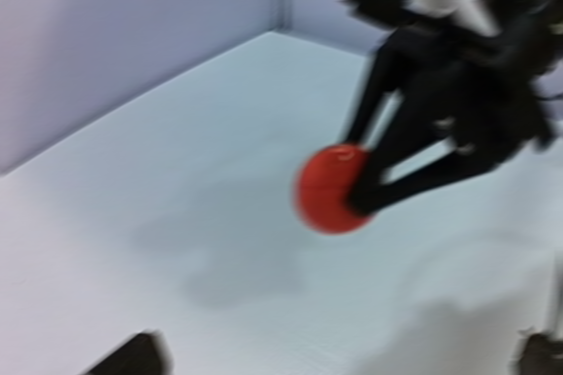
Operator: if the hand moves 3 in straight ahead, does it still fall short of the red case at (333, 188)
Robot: Yes
